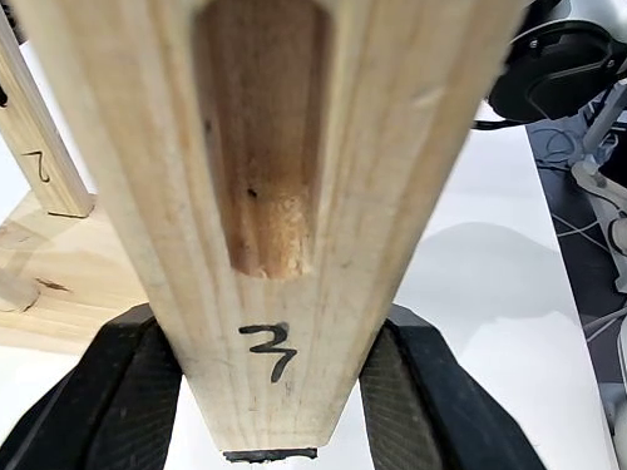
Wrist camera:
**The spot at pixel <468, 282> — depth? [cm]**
30.9 cm

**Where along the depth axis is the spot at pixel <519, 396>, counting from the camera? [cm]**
24.9 cm

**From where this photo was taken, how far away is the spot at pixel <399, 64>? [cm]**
4.4 cm

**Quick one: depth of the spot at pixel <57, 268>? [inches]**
10.5 in

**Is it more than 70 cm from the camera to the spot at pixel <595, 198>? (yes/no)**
Yes

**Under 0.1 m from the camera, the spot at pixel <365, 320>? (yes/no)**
Yes

